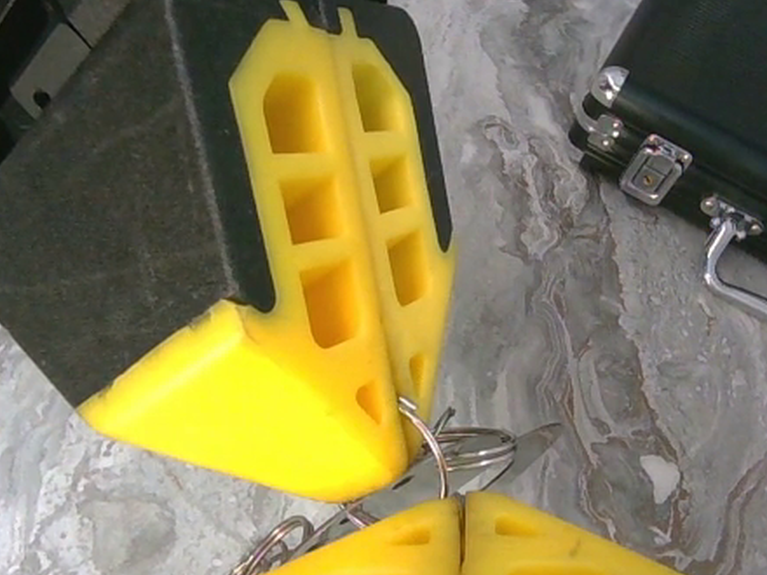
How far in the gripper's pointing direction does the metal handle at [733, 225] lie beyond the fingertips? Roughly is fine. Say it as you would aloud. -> eleven inches
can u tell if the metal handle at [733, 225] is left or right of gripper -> right
